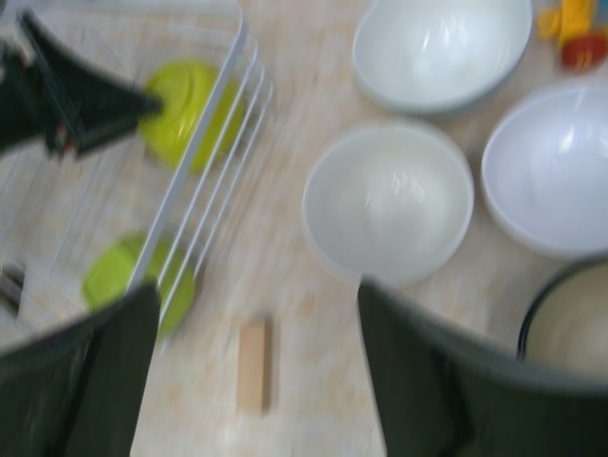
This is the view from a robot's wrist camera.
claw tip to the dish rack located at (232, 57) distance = 21.7 cm
